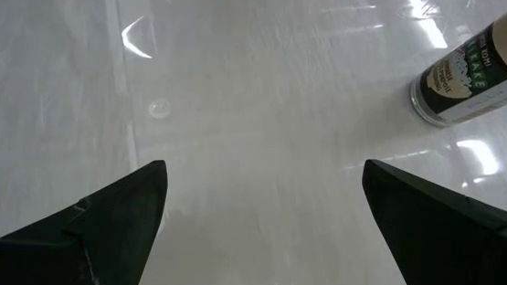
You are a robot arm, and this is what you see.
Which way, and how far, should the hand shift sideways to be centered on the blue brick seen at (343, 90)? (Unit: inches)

not in this picture

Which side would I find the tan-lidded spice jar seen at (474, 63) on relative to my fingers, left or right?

right

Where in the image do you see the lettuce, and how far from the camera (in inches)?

no lettuce in this image

